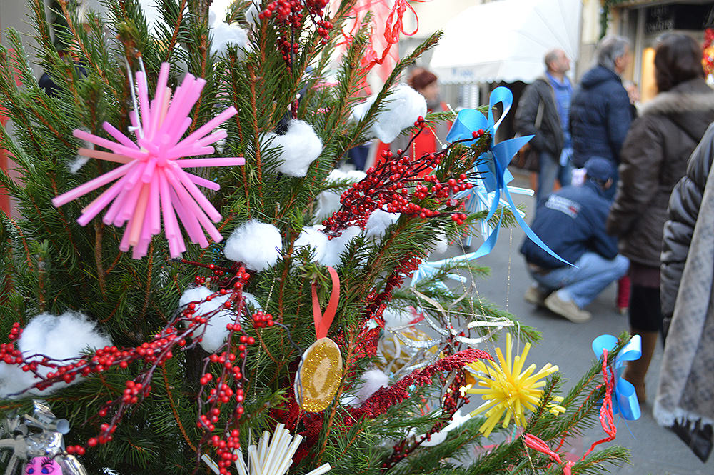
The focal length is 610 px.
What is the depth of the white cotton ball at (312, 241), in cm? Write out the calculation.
Endpoints: (299, 234), (324, 255)
Actual span ≈ 4.4 cm
Span in pixels = √((324 - 299)² + (255 - 234)²) = 33 px
Distance from the camera = focal length · actual span / span in pixels = 610 · 4.4 / 33 = 81.3 cm
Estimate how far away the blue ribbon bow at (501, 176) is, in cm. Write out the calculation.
Endpoints: (505, 88), (554, 258)
Actual span ≈ 23.9 cm
Span in pixels = √((554 - 505)² + (258 - 88)²) = 177 px
Distance from the camera = focal length · actual span / span in pixels = 610 · 23.9 / 177 = 82.4 cm
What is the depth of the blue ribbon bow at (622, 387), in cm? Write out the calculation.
Endpoints: (635, 335), (634, 420)
Actual span ≈ 12.8 cm
Span in pixels = √((635 - 634)² + (420 - 335)²) = 85 px
Distance from the camera = focal length · actual span / span in pixels = 610 · 12.8 / 85 = 91.9 cm
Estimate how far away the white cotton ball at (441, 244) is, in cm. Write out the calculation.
Endpoints: (440, 234), (440, 254)
Actual span ≈ 3.2 cm
Span in pixels = 254 - 234 = 20 px
Distance from the camera = focal length · actual span / span in pixels = 610 · 3.2 / 20 = 97.6 cm
